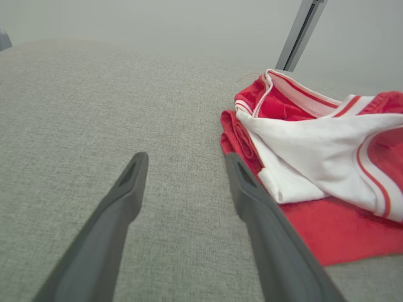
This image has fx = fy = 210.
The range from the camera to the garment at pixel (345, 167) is 15 cm.
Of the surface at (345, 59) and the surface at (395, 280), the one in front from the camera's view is the surface at (395, 280).
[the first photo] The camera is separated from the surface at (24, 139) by 17 cm.
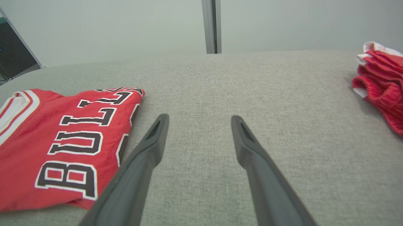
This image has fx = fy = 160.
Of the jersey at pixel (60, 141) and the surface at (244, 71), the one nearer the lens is the jersey at pixel (60, 141).
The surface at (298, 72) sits 26 cm from the camera.
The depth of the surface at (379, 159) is 14 cm.
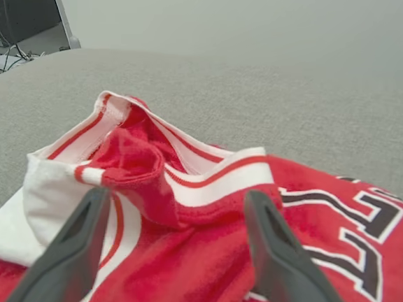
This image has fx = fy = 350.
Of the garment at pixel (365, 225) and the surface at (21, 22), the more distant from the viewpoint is the surface at (21, 22).
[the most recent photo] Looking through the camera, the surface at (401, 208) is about 16 cm away.
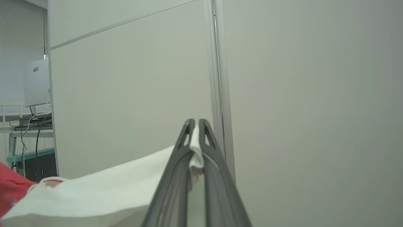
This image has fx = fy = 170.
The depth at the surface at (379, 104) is 49 cm.
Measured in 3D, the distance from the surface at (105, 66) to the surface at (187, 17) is 48 cm.
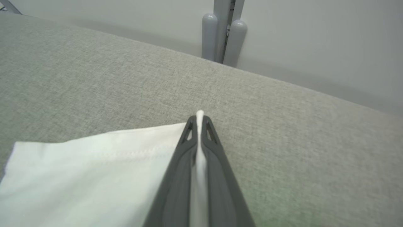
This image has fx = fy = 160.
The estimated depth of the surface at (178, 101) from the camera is 13 cm.
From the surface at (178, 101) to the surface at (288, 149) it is 10 cm.
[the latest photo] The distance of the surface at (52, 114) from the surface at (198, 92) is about 12 cm.
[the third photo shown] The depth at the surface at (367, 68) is 63 cm.
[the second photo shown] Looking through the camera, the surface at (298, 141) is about 16 cm away.
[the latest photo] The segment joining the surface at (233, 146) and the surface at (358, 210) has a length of 10 cm.
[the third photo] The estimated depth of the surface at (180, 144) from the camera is 21 cm.
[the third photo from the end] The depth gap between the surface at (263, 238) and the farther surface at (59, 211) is 8 cm.
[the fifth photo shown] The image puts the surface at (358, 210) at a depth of 10 cm.
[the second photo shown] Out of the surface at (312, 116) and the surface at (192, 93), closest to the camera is the surface at (312, 116).
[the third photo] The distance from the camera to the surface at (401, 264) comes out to 14 cm.
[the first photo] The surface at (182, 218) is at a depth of 14 cm.
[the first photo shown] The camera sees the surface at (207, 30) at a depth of 63 cm.
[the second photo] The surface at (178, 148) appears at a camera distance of 17 cm.
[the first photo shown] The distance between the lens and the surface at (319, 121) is 15 cm.
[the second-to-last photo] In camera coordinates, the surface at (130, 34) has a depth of 80 cm.
